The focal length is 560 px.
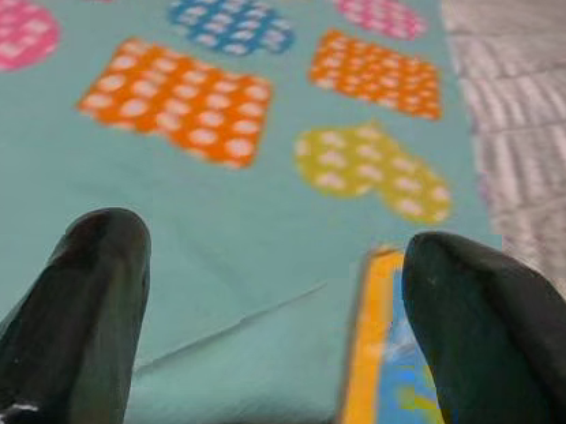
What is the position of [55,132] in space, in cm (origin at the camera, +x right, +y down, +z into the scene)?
(-15.2, -5.3, 36.1)

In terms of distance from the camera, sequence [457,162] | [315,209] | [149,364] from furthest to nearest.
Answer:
[457,162] → [315,209] → [149,364]

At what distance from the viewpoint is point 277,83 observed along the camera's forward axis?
49.9cm

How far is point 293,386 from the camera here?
265 mm

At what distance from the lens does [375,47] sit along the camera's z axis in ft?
2.060

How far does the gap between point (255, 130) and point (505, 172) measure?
0.765 ft

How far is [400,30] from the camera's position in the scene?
68.7 centimetres

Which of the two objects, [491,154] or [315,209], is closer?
[315,209]

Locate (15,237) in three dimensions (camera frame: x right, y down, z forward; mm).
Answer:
(-144, 14, 290)

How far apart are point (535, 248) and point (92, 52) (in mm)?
383

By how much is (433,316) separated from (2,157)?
1.021ft

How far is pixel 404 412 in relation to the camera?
272 mm

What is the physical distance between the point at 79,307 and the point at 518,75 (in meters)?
0.730

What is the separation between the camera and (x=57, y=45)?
17.28 inches

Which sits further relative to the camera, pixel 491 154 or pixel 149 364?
pixel 491 154

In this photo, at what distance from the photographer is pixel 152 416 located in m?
0.229

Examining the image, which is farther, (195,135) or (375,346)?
(195,135)

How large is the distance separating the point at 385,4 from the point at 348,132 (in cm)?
34.5

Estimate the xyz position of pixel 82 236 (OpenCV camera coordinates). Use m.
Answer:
(-0.031, 0.004, 0.084)

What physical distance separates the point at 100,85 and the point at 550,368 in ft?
1.338

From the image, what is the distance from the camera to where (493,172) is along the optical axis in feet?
1.648

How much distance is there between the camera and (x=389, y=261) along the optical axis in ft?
1.153

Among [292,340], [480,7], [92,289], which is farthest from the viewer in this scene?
[480,7]
